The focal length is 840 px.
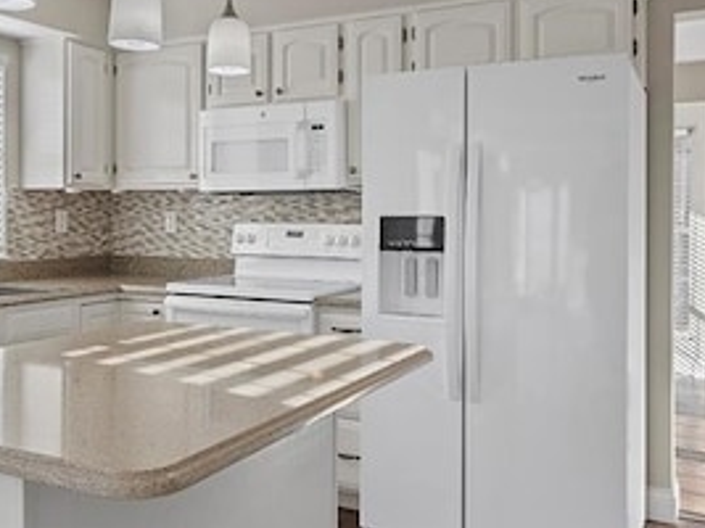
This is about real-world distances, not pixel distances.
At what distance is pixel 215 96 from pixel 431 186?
1601mm

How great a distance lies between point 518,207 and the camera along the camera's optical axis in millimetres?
2993

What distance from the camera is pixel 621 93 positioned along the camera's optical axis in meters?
2.83

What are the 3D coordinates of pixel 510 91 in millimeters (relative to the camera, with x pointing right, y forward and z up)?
(544, 2971, 610)

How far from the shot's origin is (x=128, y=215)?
16.1 ft

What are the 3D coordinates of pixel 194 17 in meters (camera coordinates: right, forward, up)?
(-0.85, 4.35, 1.32)

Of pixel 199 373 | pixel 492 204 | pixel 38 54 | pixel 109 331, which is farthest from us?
pixel 38 54

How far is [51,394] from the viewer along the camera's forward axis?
1534 mm

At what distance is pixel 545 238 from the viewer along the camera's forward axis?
296 cm

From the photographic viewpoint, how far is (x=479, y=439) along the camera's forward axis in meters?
3.08

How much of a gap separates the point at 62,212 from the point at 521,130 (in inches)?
109

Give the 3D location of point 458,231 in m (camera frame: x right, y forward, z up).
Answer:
(0.37, 3.07, 0.12)

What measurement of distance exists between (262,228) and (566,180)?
6.07ft

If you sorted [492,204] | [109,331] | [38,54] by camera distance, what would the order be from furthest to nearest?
[38,54], [492,204], [109,331]

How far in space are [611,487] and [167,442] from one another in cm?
207

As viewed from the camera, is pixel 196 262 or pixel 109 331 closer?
pixel 109 331

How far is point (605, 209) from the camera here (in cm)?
287

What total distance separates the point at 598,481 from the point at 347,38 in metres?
2.21

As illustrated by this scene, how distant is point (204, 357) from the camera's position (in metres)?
1.94

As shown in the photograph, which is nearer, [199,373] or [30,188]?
[199,373]

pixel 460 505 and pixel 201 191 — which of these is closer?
pixel 460 505

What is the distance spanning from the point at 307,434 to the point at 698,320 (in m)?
5.14

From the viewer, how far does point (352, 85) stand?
155 inches
